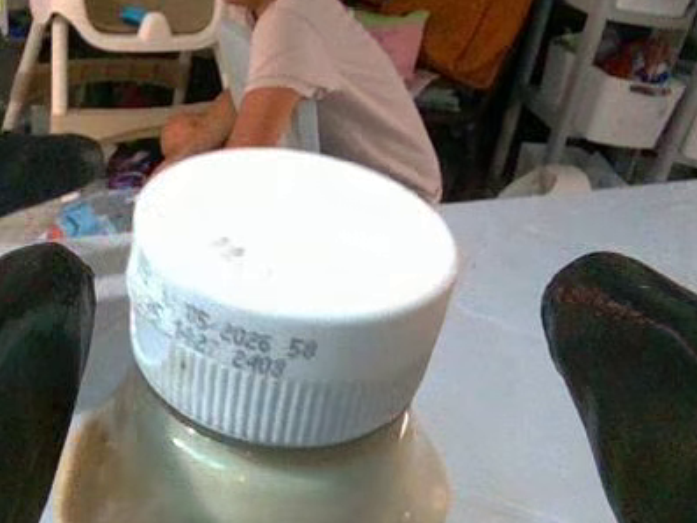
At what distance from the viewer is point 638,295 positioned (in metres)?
0.087

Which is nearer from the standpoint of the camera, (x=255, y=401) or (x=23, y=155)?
(x=255, y=401)

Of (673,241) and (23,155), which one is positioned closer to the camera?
(23,155)

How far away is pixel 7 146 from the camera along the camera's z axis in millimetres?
200

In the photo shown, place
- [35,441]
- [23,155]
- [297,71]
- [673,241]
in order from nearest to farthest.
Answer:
[35,441] → [23,155] → [673,241] → [297,71]

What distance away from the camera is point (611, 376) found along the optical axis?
89 mm

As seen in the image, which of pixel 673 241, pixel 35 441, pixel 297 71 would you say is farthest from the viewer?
pixel 297 71

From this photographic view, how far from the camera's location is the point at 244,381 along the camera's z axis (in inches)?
2.88

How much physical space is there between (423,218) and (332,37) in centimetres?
93.0

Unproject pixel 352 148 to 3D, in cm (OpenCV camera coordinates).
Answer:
(0.3, -16.4, 103.2)

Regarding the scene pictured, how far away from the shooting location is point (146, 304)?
0.077 meters

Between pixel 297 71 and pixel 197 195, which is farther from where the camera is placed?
pixel 297 71

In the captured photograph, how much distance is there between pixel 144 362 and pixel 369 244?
3.0cm

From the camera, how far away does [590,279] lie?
0.095 meters

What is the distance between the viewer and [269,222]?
82 millimetres

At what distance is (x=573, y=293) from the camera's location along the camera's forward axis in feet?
0.316

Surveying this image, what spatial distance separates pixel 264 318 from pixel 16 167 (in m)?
0.163

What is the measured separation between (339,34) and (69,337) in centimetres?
95.8

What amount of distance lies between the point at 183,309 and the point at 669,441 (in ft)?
0.174

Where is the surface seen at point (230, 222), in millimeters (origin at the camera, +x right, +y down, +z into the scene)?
(-14, -5, 81)

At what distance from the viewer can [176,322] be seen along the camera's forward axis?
0.073 metres

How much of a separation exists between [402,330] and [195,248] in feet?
0.079

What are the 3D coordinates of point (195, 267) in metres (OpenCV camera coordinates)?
(-0.016, 0.001, 0.072)
